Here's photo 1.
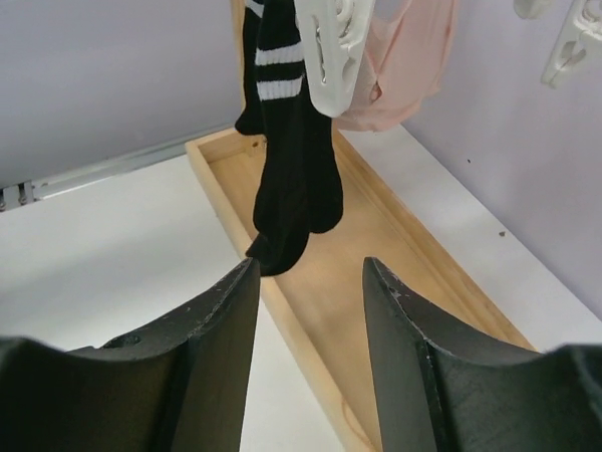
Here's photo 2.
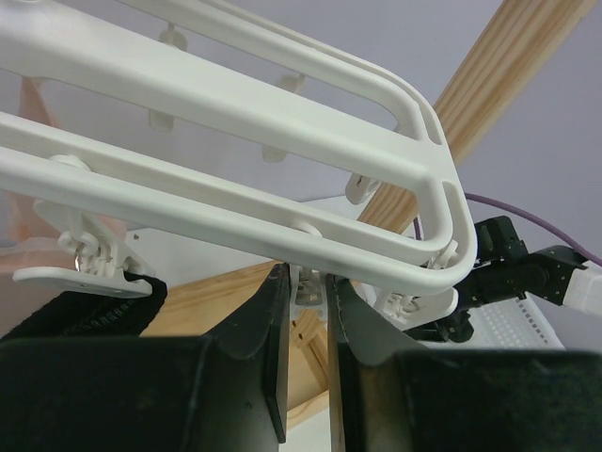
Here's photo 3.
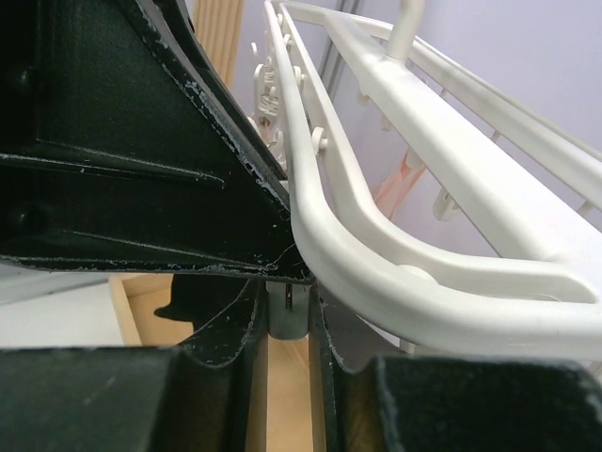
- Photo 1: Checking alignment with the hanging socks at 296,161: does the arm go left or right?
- left
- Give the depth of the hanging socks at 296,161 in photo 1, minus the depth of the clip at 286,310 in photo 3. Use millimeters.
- 108 mm
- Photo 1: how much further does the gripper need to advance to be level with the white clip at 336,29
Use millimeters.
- 51 mm
